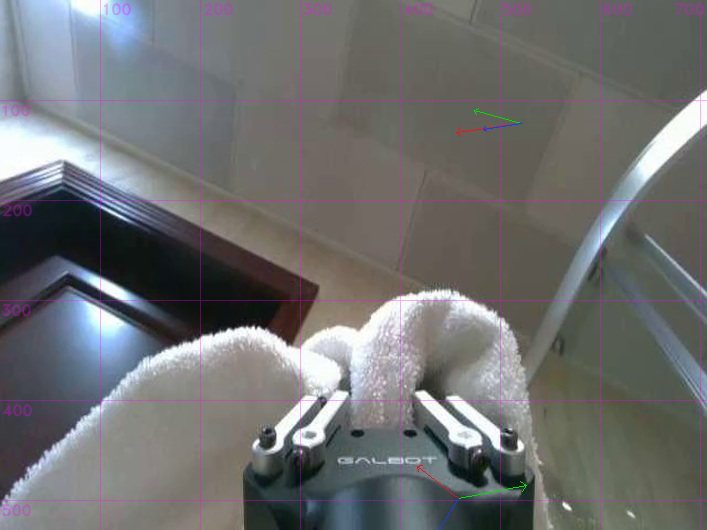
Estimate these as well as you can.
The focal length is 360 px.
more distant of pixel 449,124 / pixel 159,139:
pixel 159,139
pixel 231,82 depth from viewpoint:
43.6in
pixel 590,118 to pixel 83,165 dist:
59.1in
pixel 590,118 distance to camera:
37.3in
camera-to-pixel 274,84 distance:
42.7in
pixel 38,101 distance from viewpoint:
50.0in
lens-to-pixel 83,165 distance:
44.8in
